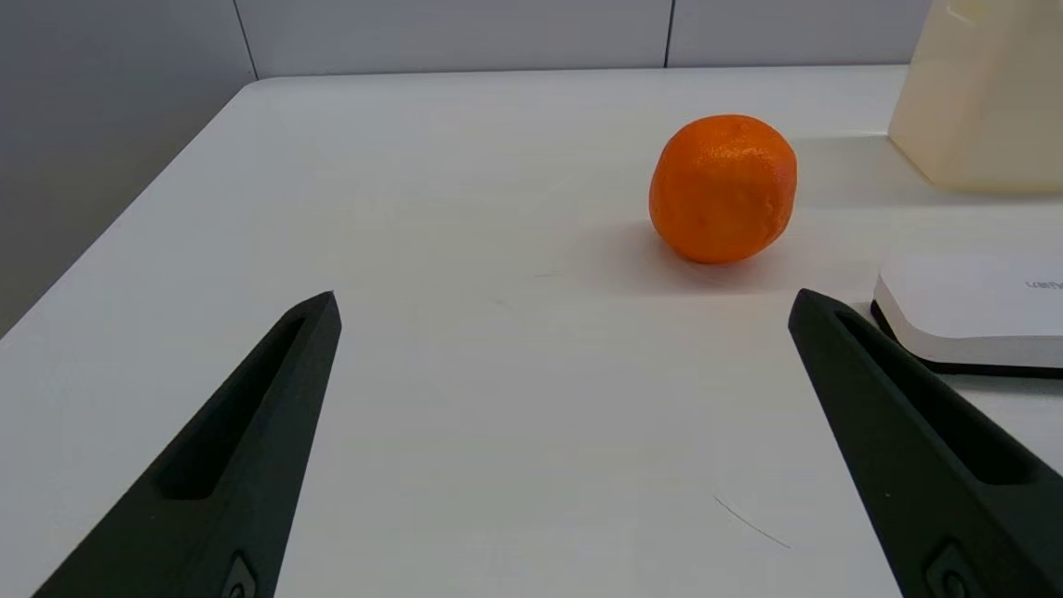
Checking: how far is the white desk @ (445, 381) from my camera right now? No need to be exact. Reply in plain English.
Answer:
11 inches.
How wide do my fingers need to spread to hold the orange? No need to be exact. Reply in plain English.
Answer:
The orange: about 3 inches.
